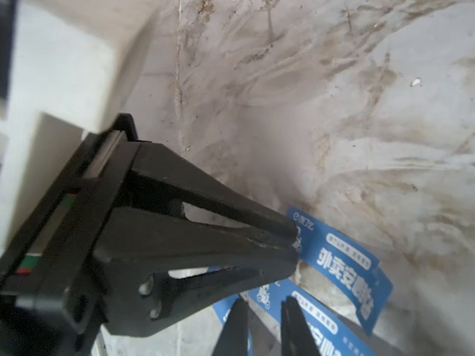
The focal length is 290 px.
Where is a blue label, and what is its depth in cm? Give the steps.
Position in the image: (336, 256)
Edges: (325, 276), (360, 245)
Size in the image = sqrt((360 - 325)^2 + (276 - 245)^2) = 47 px
Actual size: about 2.1 cm
Depth = focal length * actual size / size in the image = 290 * 2.1 / 47 = 13.0 cm
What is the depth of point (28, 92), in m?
0.065
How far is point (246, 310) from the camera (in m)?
0.088
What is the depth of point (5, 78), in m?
0.063
